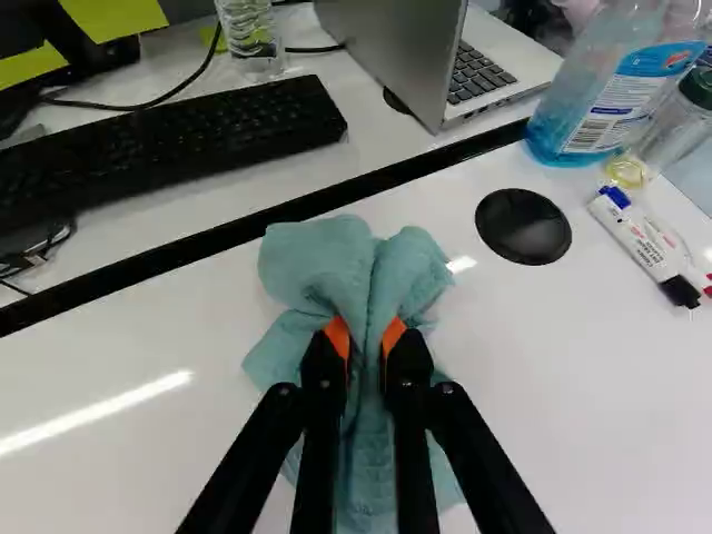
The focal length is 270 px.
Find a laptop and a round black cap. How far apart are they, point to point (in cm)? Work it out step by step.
Laptop: pixel (406, 57), depth ≈ 27.4 cm
Round black cap: pixel (523, 226), depth ≈ 25.5 cm
Gap across the image ≈ 21.2 cm
Depth gap = 27.4 - 25.5 = 1.9 cm
Distance = √(gap across the image² + depth gap²) = √(21.2² + 1.9²) = 21.3 cm
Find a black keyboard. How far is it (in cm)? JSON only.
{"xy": [168, 146], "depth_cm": 26.0}
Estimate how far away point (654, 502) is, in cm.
16.5
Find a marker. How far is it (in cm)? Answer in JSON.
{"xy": [645, 246], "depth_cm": 23.0}
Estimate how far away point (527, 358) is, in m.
0.21
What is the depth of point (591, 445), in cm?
18.1
